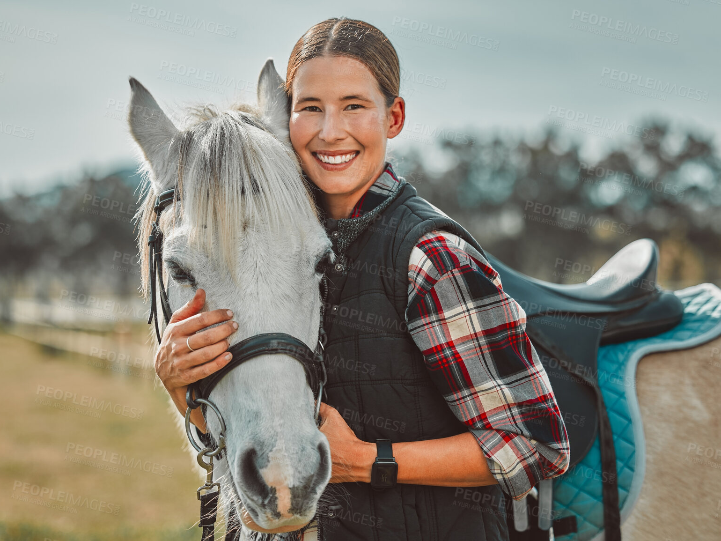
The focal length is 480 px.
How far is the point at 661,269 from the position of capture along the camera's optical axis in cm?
2529

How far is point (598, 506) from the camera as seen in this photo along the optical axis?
6.69 ft

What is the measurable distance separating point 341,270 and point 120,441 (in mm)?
10020

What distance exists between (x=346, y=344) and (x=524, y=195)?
40.4m

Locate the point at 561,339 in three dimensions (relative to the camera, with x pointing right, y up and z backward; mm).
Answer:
(897, -310, -2181)

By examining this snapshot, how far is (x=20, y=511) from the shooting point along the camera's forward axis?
6281 millimetres

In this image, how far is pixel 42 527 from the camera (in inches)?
213

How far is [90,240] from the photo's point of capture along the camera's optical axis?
33213 millimetres

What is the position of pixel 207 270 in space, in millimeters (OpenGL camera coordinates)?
(-479, 2, -1494)

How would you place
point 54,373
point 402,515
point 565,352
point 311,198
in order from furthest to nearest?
point 54,373, point 565,352, point 311,198, point 402,515

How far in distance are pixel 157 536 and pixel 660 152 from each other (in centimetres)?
3784

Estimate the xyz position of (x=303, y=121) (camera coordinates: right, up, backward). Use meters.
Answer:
(-0.21, 0.54, -1.75)

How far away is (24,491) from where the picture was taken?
23.1ft

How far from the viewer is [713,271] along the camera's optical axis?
1078 inches

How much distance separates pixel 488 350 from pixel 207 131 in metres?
1.24

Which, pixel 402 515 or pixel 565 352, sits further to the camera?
pixel 565 352

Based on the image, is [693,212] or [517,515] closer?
[517,515]

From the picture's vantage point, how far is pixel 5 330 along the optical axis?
26.7m

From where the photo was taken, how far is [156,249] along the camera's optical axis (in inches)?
69.5

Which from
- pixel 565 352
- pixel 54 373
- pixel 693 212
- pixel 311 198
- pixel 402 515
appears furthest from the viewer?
pixel 693 212

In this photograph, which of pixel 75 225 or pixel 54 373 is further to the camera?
pixel 75 225

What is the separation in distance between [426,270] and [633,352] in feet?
4.90

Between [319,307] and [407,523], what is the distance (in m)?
0.72
